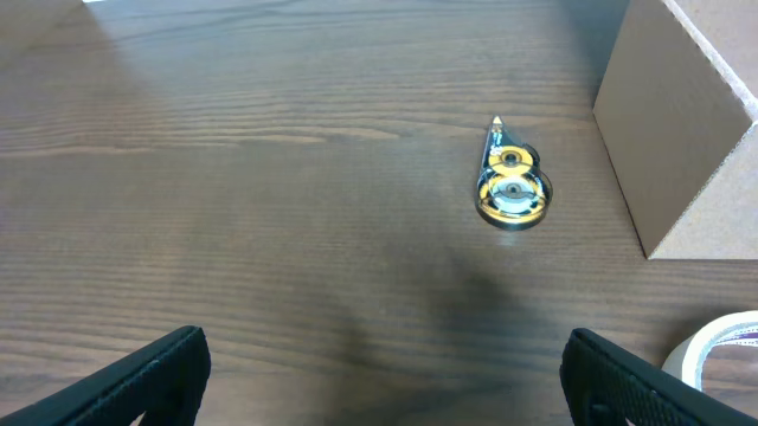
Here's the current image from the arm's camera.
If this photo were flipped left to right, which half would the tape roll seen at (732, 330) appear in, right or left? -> left
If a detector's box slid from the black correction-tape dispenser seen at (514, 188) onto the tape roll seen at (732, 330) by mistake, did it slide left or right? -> right
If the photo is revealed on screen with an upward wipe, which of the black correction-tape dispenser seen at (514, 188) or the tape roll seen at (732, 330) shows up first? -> the tape roll
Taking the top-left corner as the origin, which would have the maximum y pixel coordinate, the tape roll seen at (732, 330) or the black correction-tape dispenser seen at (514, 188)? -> the tape roll
